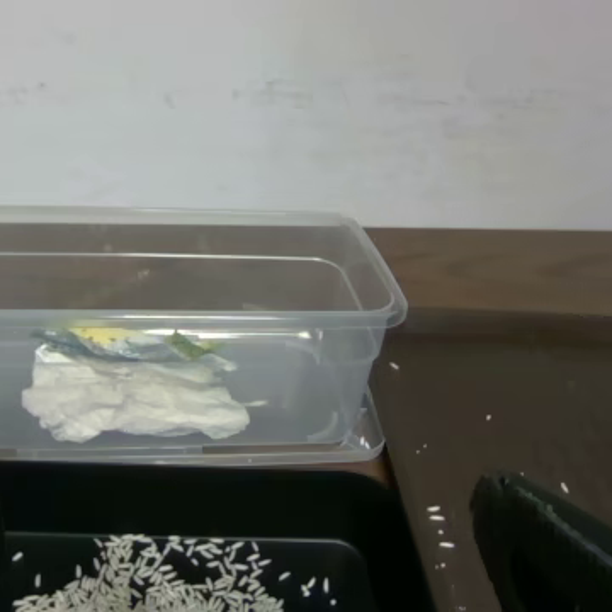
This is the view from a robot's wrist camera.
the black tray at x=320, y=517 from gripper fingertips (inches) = 7.8
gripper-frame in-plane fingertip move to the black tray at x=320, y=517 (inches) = right by 1.7 / down by 5.6
